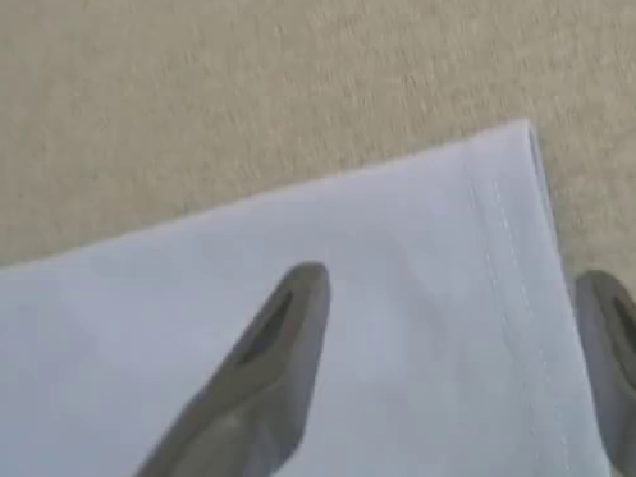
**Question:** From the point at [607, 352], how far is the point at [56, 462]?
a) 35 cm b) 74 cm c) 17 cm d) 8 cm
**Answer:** c) 17 cm

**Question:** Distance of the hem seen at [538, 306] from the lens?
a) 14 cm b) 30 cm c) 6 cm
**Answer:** a) 14 cm

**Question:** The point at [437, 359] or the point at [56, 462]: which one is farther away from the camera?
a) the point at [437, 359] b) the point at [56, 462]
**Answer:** b) the point at [56, 462]

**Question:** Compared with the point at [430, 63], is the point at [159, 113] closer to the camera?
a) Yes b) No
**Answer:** b) No

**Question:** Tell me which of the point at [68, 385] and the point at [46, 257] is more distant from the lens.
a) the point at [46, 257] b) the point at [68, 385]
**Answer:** a) the point at [46, 257]

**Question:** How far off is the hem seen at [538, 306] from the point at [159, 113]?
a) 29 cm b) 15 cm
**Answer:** b) 15 cm

